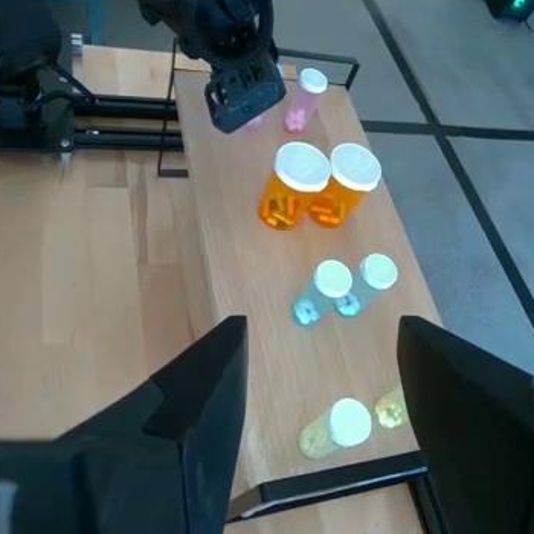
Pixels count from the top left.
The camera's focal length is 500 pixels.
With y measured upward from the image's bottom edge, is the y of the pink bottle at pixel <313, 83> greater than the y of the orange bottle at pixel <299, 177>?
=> yes
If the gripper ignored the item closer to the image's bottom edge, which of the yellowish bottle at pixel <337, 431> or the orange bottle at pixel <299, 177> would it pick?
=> the orange bottle
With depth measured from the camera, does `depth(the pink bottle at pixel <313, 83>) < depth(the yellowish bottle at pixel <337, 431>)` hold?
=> no
